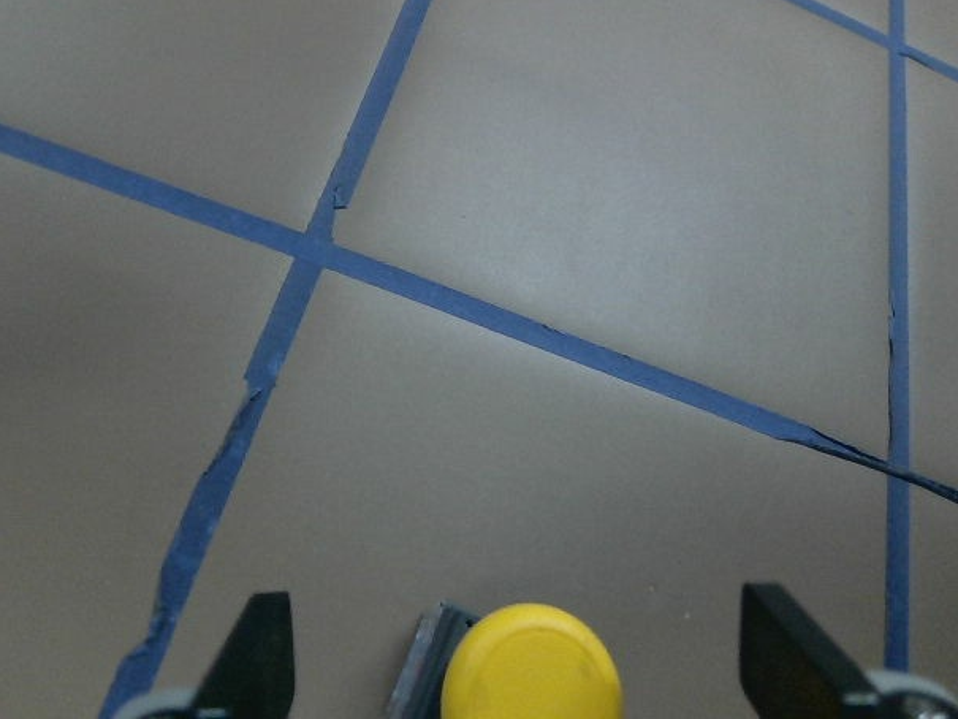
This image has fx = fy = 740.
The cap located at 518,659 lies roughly 13 mm from the fingertips.
